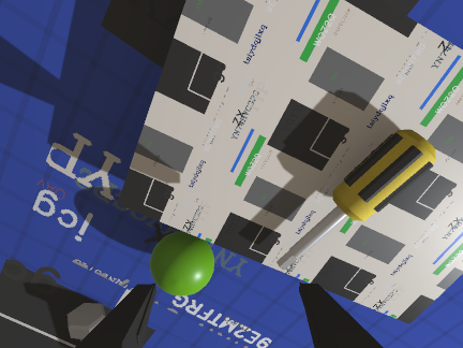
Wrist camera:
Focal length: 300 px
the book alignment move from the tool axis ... 3.6cm right, then 6.3cm up
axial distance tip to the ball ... 3.4cm
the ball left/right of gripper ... Left
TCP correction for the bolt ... 10.2cm left, then 7.5cm down
